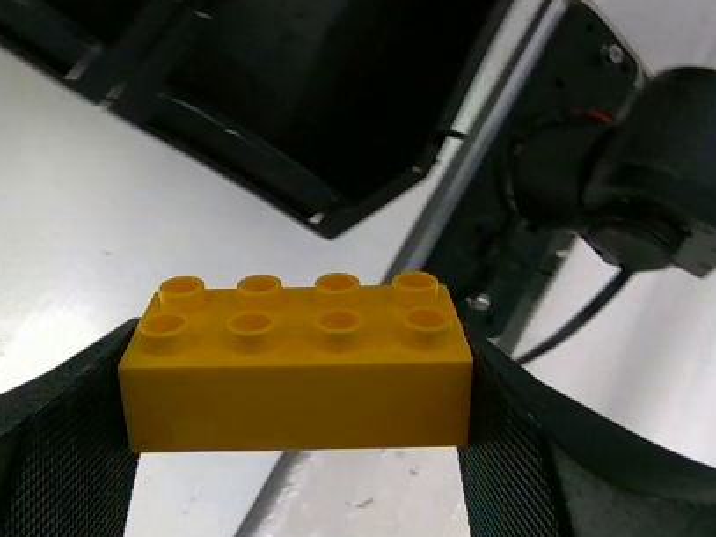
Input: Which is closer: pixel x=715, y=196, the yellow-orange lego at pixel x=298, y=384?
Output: yellow-orange lego at pixel x=298, y=384
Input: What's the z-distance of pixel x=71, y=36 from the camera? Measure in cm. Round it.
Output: 24
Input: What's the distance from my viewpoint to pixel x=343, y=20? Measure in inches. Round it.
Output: 13
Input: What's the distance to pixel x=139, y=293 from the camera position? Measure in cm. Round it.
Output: 32
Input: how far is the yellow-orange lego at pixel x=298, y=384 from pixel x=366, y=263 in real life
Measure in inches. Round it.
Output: 10
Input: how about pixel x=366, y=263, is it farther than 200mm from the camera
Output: yes
